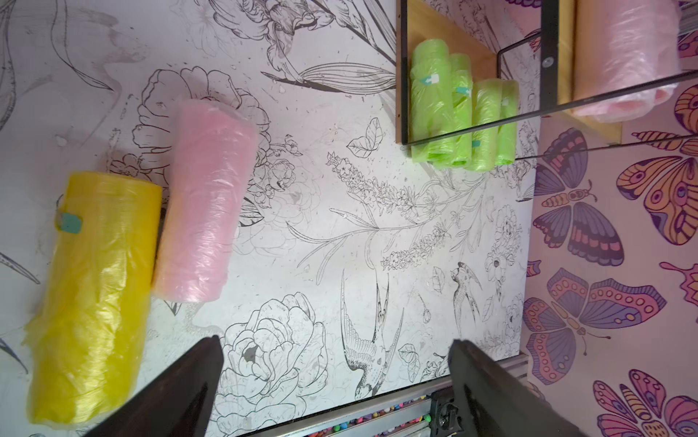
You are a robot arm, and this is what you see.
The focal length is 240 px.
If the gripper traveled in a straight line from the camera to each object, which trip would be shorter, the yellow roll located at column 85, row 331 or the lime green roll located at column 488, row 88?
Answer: the yellow roll
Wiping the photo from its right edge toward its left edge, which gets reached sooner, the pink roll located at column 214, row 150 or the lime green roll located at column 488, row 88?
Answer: the lime green roll
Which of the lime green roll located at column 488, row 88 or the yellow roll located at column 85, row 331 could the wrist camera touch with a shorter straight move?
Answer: the yellow roll
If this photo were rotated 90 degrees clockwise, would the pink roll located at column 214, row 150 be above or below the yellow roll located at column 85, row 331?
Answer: below
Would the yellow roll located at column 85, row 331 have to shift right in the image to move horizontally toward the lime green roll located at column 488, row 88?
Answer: yes
